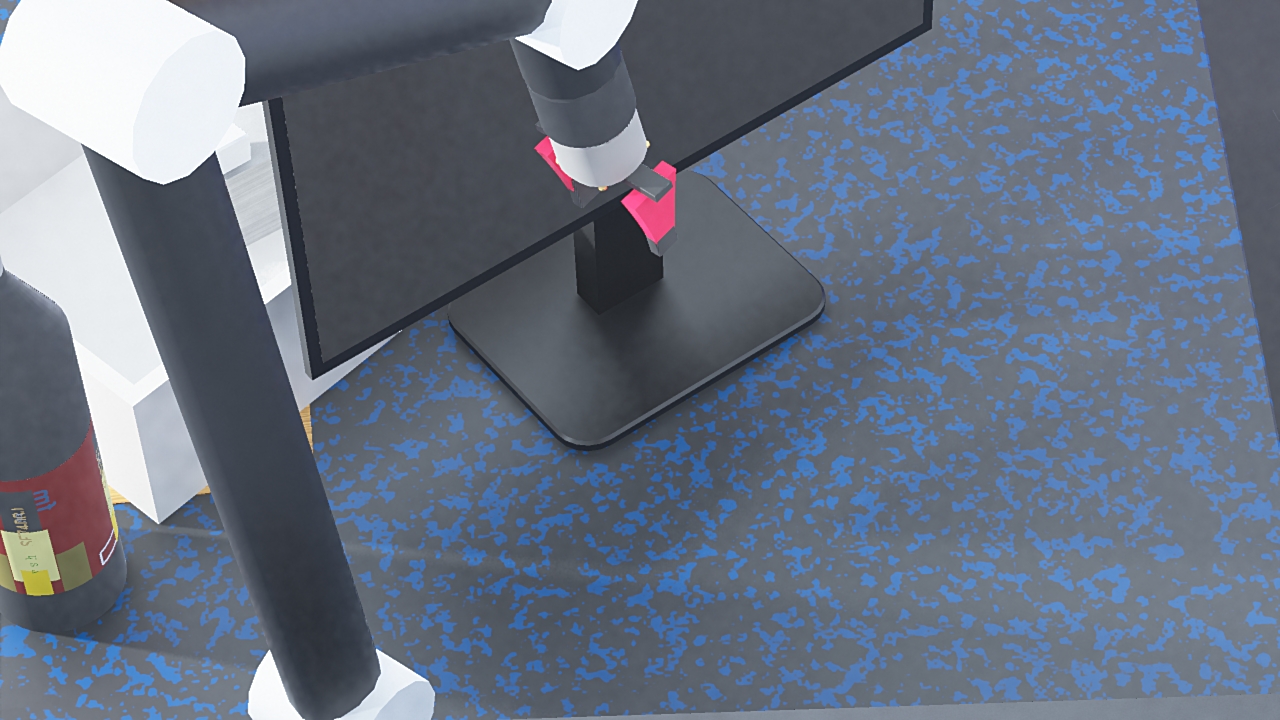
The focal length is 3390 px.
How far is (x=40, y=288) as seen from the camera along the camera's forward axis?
7.661 ft

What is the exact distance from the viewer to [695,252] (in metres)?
2.331

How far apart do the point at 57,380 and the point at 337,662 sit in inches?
10.27

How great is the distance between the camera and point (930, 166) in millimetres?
2392

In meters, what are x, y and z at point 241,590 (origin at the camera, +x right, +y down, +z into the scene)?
(-0.255, 0.147, 2.167)

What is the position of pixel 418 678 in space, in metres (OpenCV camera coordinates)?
(-0.127, 0.183, 1.947)

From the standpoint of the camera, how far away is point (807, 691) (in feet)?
6.904

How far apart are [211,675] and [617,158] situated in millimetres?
461

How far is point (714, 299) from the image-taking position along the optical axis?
2.303 m

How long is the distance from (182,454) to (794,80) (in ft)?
1.550

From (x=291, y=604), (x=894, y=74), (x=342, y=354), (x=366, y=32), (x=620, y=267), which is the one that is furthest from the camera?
(x=894, y=74)

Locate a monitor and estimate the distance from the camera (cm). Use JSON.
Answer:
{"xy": [481, 201], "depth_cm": 212.0}

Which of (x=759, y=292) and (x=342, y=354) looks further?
(x=759, y=292)

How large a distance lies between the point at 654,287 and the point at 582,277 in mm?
54

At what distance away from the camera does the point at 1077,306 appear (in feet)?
7.556

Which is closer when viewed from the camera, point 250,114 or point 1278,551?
point 1278,551

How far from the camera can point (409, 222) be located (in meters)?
2.087

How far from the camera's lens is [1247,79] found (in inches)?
129.87
